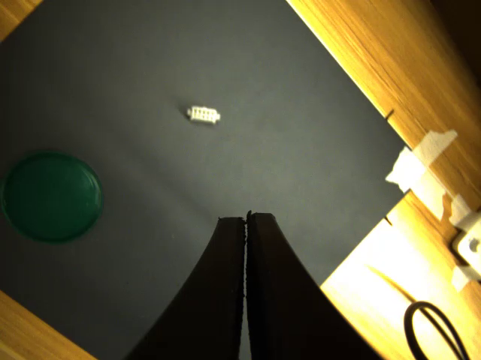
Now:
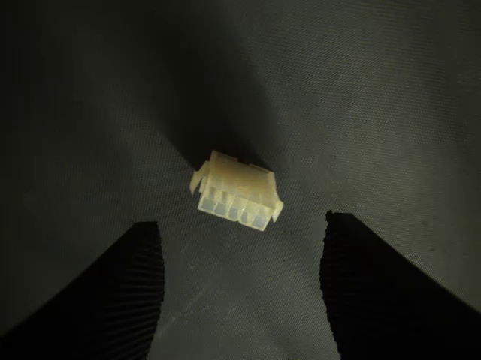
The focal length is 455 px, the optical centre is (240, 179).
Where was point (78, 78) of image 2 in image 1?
[109, 69]
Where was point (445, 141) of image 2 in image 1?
[263, 67]
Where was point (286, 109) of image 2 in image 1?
[195, 66]
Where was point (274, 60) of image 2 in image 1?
[185, 47]
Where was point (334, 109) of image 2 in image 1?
[215, 62]
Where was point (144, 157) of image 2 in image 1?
[141, 100]
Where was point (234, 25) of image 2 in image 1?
[167, 36]
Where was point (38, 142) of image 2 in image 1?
[94, 102]
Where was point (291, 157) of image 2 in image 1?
[204, 87]
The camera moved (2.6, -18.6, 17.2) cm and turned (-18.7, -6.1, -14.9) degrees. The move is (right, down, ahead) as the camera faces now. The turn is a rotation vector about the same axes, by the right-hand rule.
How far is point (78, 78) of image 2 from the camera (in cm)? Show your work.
Match in image 1: (109, 69)
Lens distortion: small
Corrected for the turn = (109, 69) rotated by (18.7, 6.1, 14.9) degrees = (201, -132)
Disparity in y = -132 − 78 = -210 px
Pixels from centre = -132 − 179 = -311 px
Depth = (focal length × move down − pixels from centre × move ahead) / disparity = (455 × (-18.6) − (-311) × 17.2) / (-210) = (-8463 − (-5349.2)) / (-210) = -3113.8 / (-210) = 14.8 cm
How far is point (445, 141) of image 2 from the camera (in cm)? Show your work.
Match in image 1: (263, 67)
Lens distortion: small
Corrected for the turn = (263, 67) rotated by (18.7, 6.1, 14.9) degrees = (373, -94)
Disparity in y = -94 − 141 = -235 px
Pixels from centre = -94 − 179 = -273 px
Depth = (focal length × move down − pixels from centre × move ahead) / disparity = (455 × (-18.6) − (-273) × 17.2) / (-235) = (-8463 − (-4695.6)) / (-235) = -3767.4 / (-235) = 16.0 cm
